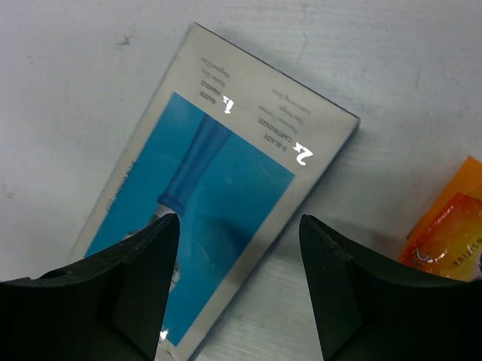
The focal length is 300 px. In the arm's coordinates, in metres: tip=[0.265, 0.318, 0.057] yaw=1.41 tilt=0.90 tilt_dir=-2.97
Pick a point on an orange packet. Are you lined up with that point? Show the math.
Orange packet: at (444, 246)
Going straight down, the gripper lands at: (246, 212)
Offset right in the image ≈ 0.098 m
Offset up in the image ≈ -0.013 m
Image right, in the arm's axes = (cos(yaw), sin(yaw)) = (cos(1.41), sin(1.41)) = (0.160, 0.987)
Image up, in the arm's axes = (-sin(yaw), cos(yaw)) = (-0.987, 0.160)
Move = offset right · image right + offset up · image up = 0.098 · (0.160, 0.987) + (-0.013) · (-0.987, 0.160) = (0.029, 0.095) m
New position = tip + move = (0.265, 0.318) + (0.029, 0.095) = (0.294, 0.413) m
Distance to move = √(0.029² + 0.095²) = 0.099 m
Lined up (within 0.02 m)? 0.099 ≥ 0.02, so no
